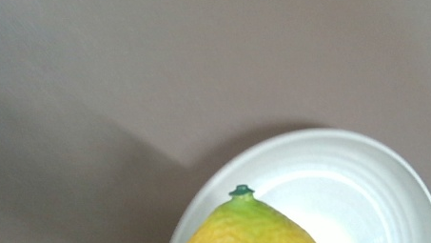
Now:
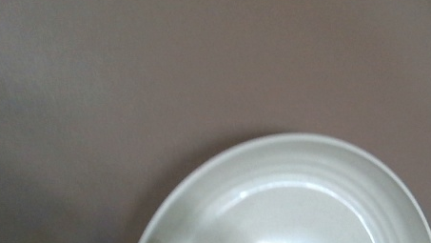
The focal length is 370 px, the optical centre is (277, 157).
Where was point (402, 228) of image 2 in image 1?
[413, 214]
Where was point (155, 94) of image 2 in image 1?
[184, 89]
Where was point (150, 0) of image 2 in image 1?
out of view
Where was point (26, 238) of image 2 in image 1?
[72, 226]
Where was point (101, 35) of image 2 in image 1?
[131, 31]
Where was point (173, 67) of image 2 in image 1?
[201, 61]
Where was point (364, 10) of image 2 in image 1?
out of view
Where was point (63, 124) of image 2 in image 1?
[100, 120]
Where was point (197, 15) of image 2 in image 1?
[223, 8]
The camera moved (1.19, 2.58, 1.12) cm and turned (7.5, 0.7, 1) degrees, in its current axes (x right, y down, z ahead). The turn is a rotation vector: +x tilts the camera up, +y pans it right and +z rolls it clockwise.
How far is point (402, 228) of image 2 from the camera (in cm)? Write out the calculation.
In image 1: (413, 214)
Lens distortion: small
Without the rotation = (413, 214) rotated by (-7.5, -0.7, -1) degrees = (413, 262)
Disparity in y = 262 − 228 = 34 px
Pixels from centre = 262 − 157 = 105 px
Depth = (focal length × move down − pixels from centre × move ahead) ÷ disparity = (370 × 2.58 − 105 × 1.12) ÷ 34 = (954.6 − 117.6) ÷ 34 = 837 ÷ 34 = 24.6 cm
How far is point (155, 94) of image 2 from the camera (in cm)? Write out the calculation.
In image 1: (184, 89)
Lens distortion: small
Without the rotation = (184, 89) rotated by (-7.5, -0.7, -1) degrees = (180, 140)
Disparity in y = 140 − 94 = 46 px
Pixels from centre = 140 − 157 = -17 px
Depth = (focal length × move down − pixels from centre × move ahead) ÷ disparity = (370 × 2.58 − (-17) × 1.12) ÷ 46 = (954.6 − (-19.04)) ÷ 46 = 973.64 ÷ 46 = 21.2 cm
